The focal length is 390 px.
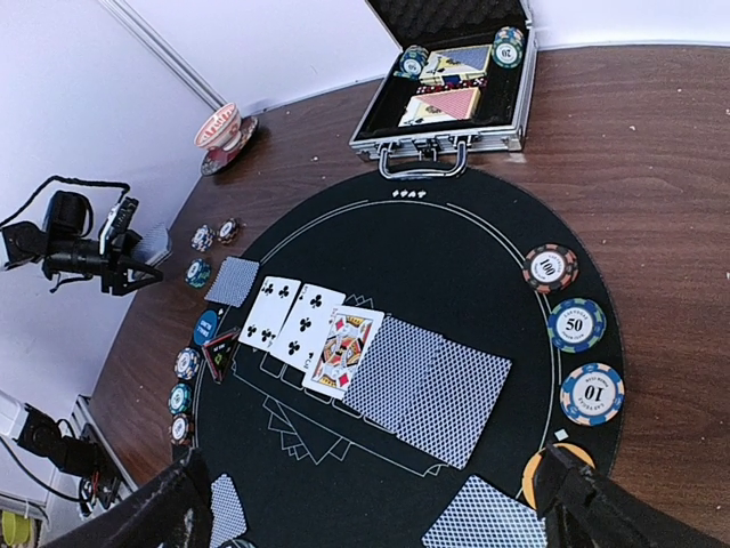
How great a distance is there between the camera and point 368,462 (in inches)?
10.94

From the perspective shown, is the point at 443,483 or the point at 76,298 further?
the point at 76,298

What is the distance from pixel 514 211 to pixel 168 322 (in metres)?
0.51

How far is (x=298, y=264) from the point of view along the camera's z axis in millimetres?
437

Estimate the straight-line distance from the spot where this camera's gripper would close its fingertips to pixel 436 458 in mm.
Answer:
187

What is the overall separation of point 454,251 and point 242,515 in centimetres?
31.8

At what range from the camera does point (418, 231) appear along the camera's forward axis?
1.215 feet

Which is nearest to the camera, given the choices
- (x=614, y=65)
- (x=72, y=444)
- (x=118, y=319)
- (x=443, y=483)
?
(x=443, y=483)

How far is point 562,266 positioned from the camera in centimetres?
26.5

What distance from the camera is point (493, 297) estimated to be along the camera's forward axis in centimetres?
29.5

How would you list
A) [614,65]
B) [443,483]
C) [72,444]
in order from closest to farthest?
1. [443,483]
2. [614,65]
3. [72,444]

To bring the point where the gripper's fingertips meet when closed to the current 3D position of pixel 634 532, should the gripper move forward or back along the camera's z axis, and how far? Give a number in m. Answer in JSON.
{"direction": "back", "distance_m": 0.044}

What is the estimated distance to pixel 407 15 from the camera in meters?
0.46

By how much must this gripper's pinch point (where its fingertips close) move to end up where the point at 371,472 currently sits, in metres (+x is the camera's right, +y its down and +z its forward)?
(-0.001, 0.101, 0.180)

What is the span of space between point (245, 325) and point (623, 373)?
1.248 feet

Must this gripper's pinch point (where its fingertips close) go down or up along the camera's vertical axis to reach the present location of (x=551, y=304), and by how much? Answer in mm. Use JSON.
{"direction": "up", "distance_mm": 30}

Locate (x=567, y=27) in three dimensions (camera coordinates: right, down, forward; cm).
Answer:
(25.3, -31.2, 38.5)

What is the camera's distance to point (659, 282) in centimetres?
22.9

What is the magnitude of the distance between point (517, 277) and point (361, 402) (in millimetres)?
162

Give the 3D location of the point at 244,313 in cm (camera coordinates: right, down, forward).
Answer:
(-15.1, 5.1, 44.5)

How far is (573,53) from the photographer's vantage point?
0.39m

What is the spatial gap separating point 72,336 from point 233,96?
62.8 cm

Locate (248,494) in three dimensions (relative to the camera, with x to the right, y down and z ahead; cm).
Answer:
(-11.7, 21.3, 31.4)

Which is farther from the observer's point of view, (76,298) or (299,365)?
(76,298)

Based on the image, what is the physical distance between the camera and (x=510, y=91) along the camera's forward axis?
38.0 centimetres

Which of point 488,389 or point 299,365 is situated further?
point 299,365

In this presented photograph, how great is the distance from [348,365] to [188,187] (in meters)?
0.67
